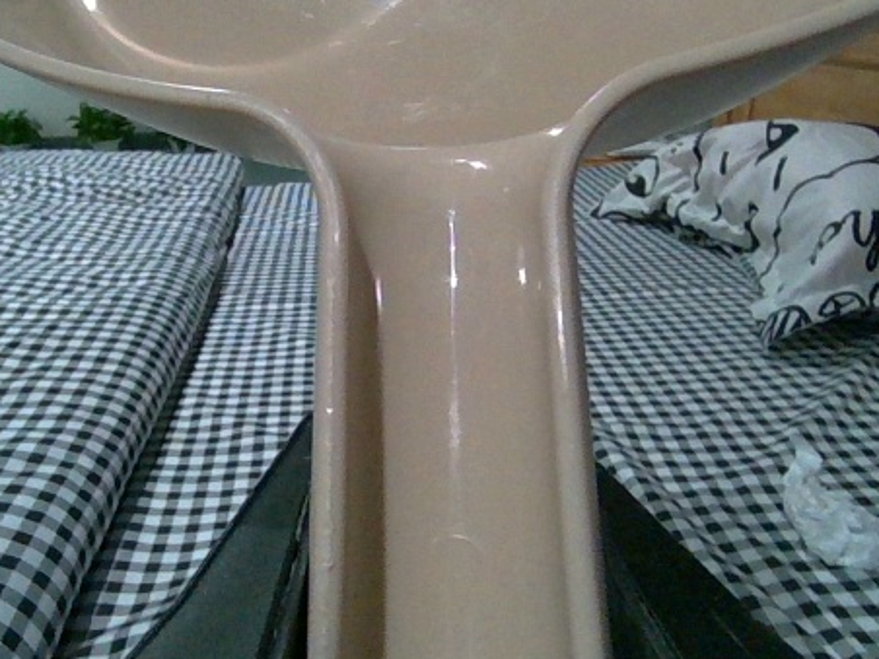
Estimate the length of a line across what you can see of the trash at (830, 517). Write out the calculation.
Real size ≈ 9.3 cm
Opposite edges: (787, 474), (877, 565)
Size in pixels = sqrt((877 - 787)^2 + (565 - 474)^2) = 128 px
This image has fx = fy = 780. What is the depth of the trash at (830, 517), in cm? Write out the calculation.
Depth = focal length * real size / size in pixels = 780 * 9.3 / 128 = 56.7 cm
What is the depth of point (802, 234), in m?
0.86
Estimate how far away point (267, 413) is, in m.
0.74
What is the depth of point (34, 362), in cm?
68.8
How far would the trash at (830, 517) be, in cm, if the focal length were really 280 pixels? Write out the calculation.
Depth = focal length * real size / size in pixels = 280 * 9.3 / 128 = 20.3 cm
